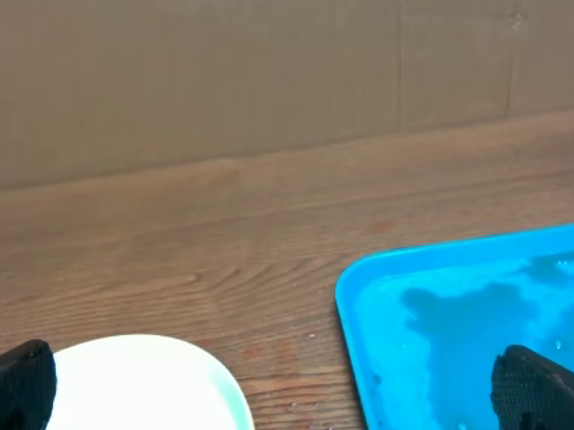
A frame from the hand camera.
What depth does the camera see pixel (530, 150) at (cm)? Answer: 52.5 cm
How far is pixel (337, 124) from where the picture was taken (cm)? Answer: 61.2 cm
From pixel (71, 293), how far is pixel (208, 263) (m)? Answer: 0.125 m
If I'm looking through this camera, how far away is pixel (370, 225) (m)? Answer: 0.436 m
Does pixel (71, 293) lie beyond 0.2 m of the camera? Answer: yes
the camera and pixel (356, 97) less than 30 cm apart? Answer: no
